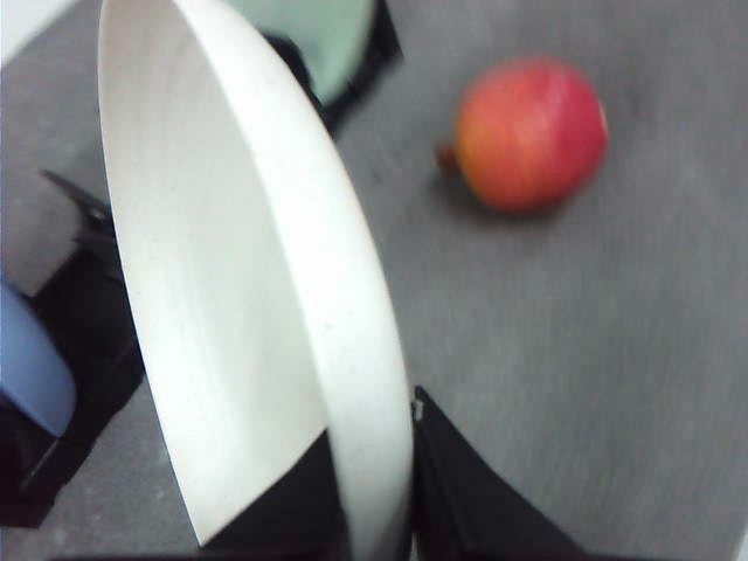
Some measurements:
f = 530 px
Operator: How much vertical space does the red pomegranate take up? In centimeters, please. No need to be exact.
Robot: ~6 cm.
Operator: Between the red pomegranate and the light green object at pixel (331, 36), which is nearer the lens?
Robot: The red pomegranate.
